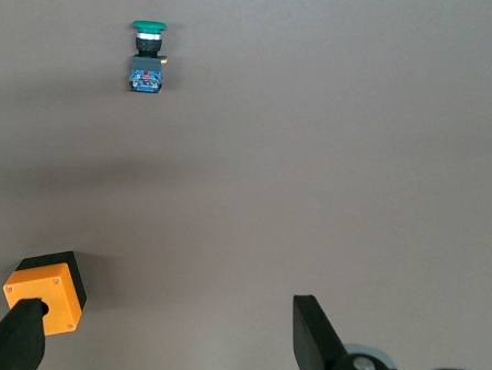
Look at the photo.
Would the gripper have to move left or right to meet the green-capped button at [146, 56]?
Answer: Confirmed: left.
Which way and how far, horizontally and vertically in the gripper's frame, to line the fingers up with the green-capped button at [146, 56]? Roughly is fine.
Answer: Move 4cm left and 13cm up.
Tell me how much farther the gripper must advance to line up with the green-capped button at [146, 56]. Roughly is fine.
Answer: Around 33cm to go.
